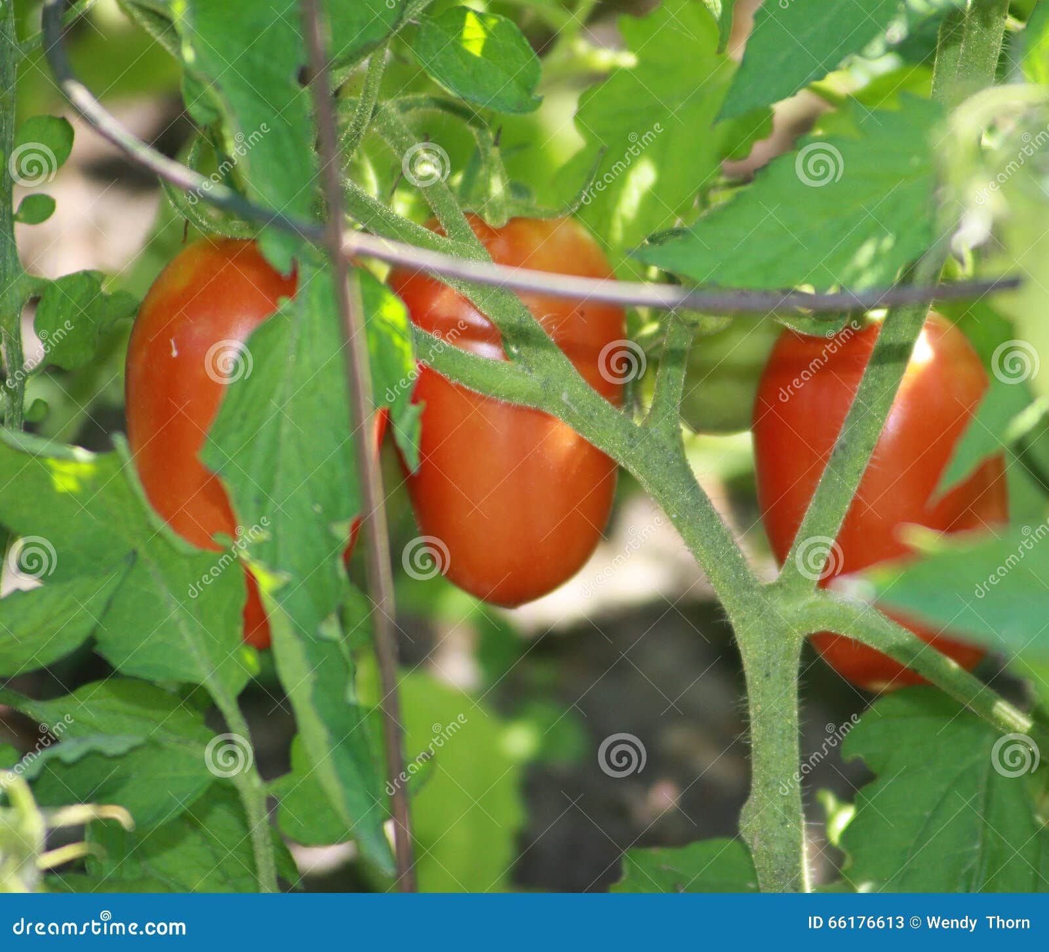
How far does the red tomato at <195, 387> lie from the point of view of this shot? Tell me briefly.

About 316 millimetres.

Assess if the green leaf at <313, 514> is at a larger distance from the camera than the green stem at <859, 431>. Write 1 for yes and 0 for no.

0

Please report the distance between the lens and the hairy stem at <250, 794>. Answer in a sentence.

I'd say 295 millimetres.

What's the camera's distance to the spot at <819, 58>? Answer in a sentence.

The depth is 268 millimetres.

